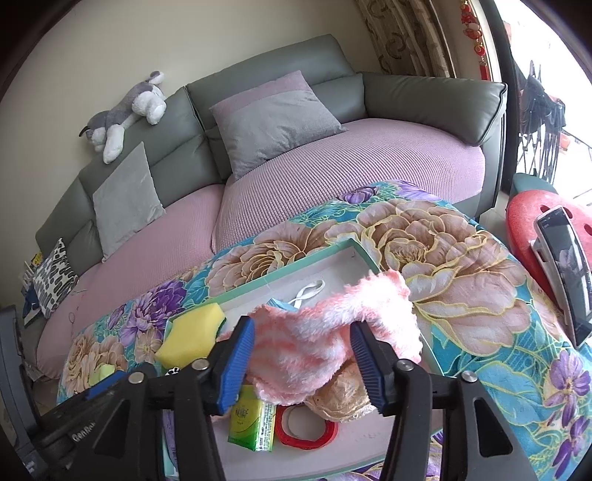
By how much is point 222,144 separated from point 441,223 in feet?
2.882

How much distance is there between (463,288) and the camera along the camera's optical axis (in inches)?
7.50

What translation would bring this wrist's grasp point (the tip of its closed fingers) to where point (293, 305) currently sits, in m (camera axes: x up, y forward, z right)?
(-0.016, 0.142, -0.009)

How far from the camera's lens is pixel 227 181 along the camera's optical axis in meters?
0.870

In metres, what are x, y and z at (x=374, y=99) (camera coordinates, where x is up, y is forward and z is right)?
(0.695, 0.760, 0.322)

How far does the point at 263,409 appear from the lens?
0.164 meters

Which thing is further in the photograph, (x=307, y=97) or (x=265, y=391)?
(x=307, y=97)

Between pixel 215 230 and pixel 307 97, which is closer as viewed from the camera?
pixel 215 230

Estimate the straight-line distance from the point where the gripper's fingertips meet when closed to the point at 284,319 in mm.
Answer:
11

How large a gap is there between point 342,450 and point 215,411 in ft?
0.503

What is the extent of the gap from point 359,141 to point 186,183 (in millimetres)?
704

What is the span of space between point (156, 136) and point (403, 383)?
1152 millimetres

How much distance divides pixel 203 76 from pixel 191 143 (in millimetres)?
437

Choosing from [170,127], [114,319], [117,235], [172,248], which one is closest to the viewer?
[114,319]

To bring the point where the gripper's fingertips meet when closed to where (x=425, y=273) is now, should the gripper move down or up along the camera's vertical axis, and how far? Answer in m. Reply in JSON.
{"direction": "up", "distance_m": 0.023}

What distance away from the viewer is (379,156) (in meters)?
0.480

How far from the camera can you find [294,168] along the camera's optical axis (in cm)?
56.7

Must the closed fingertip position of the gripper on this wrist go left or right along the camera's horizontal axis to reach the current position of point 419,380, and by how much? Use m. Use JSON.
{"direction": "right", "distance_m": 0.040}

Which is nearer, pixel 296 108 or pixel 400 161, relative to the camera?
pixel 400 161

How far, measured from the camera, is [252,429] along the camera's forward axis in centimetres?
15.1

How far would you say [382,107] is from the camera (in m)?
0.739

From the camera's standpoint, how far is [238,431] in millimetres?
156

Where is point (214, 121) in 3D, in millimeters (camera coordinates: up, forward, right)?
(616, 815, -378)

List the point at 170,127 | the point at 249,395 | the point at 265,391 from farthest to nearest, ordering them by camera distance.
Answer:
1. the point at 170,127
2. the point at 249,395
3. the point at 265,391

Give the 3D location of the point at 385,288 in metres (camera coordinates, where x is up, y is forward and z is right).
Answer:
(-0.017, 0.139, 0.055)

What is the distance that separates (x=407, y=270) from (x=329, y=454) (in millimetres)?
209

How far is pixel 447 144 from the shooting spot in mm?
465
